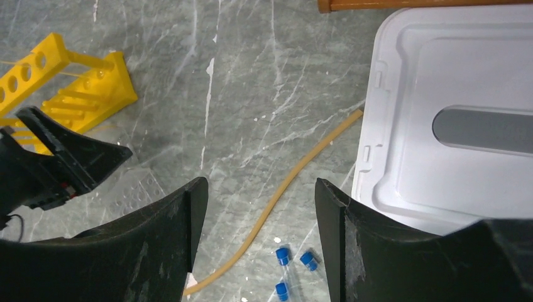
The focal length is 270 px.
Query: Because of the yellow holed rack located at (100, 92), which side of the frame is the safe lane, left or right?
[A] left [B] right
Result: [B]
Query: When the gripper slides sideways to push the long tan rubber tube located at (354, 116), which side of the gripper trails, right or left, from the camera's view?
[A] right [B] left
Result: [B]
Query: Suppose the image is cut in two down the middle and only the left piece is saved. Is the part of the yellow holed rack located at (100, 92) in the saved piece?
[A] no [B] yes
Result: [B]
